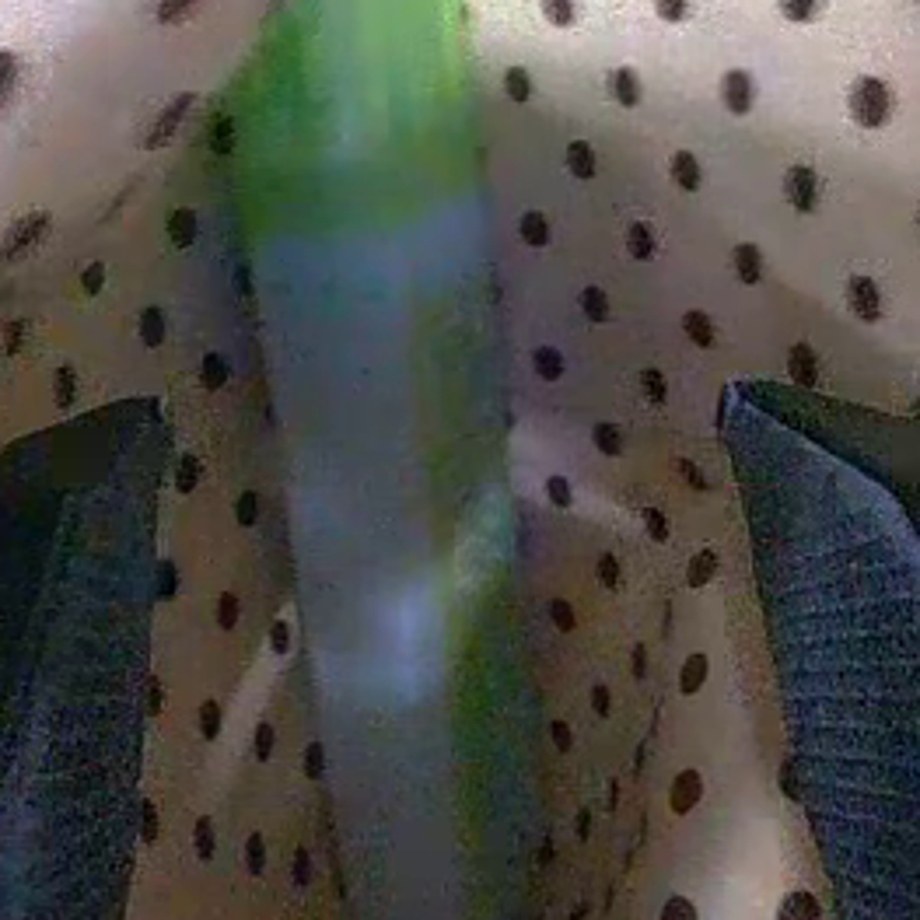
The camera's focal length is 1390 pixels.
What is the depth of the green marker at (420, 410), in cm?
14.1
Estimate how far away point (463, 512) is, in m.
0.136
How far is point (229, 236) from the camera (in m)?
0.134
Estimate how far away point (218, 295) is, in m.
0.135
